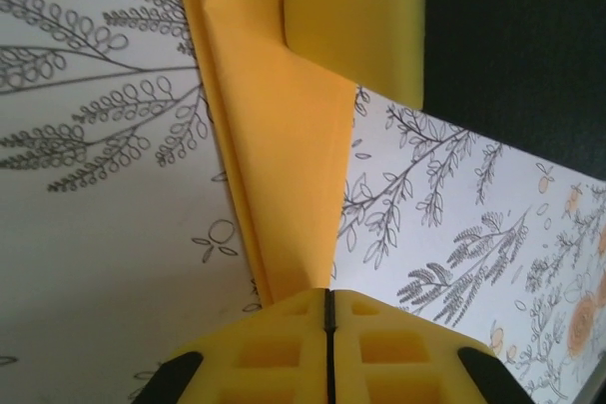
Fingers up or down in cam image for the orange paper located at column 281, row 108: Up.
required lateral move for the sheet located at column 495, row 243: Right.
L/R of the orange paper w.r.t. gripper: Left.
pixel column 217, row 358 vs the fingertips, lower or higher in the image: Lower.
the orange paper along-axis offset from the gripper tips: 1.7 cm.
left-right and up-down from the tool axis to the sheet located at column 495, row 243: Right: 7.0 cm, down: 2.9 cm.
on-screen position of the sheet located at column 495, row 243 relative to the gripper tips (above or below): Above.
